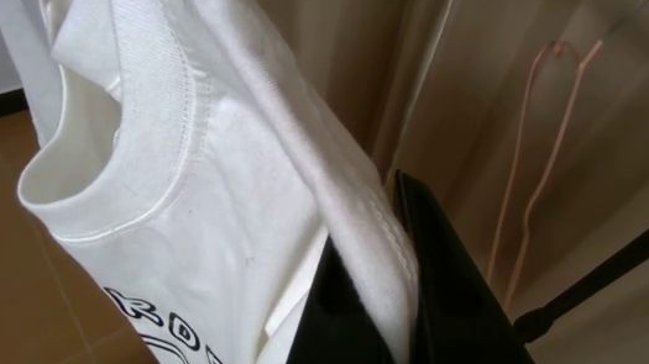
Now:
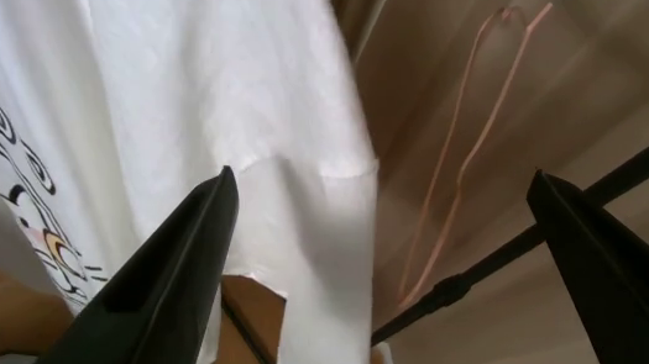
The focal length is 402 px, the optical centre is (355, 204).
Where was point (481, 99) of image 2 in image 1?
[542, 130]
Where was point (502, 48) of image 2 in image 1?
[557, 80]
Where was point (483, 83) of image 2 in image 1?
[542, 115]
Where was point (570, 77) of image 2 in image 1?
[634, 99]
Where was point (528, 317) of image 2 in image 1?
[624, 353]
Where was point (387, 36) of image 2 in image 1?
[440, 81]
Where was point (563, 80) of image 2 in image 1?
[627, 103]
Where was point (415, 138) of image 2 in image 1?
[478, 175]
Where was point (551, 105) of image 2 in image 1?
[618, 129]
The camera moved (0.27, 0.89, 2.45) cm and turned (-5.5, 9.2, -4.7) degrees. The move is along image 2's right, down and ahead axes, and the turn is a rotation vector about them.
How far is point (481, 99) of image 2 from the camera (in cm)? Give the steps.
Match in image 1: (542, 130)
Lens distortion: small
With the camera's turn undone = (542, 130) rotated by (5.5, -9.2, 4.7) degrees = (478, 107)
Disparity in y = 107 - 99 = 8 px, too small to triangulate
Depth ~ 65.2 cm
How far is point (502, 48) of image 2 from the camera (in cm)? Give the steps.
Match in image 1: (557, 80)
Lens distortion: small
With the camera's turn undone = (557, 80) rotated by (5.5, -9.2, 4.7) degrees = (497, 60)
Disparity in y = 60 - 48 = 12 px
Pixels from centre = 60 - 204 = -144 px
Depth = (focal length * move down - pixels from centre * move ahead) / disparity = (402 * 0.89 - (-144) * 2.45) / 12 = (357.78 - (-352.8)) / 12 = 710.58 / 12 = 59.2 cm
